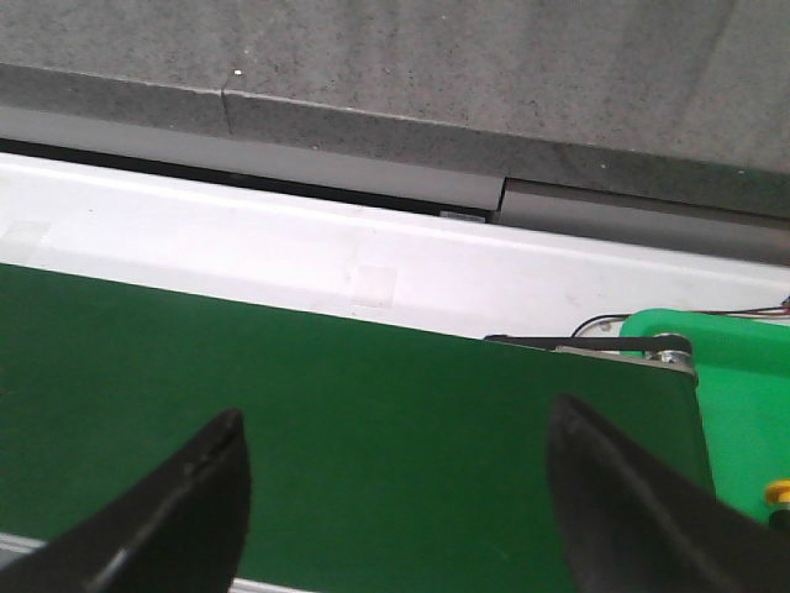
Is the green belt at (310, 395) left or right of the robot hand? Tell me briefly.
From what I can see, left.

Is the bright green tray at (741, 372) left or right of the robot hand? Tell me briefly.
From what I can see, right.

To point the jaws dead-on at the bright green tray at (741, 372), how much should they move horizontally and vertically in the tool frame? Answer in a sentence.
It's 23.3 cm to the right and 13.3 cm down.

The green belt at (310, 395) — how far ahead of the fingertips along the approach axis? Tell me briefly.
Estimated 17.7 cm.

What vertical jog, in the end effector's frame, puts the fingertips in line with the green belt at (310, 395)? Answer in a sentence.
The up/down offset of the green belt at (310, 395) from the tool axis, in the gripper frame, is 9.5 cm down.

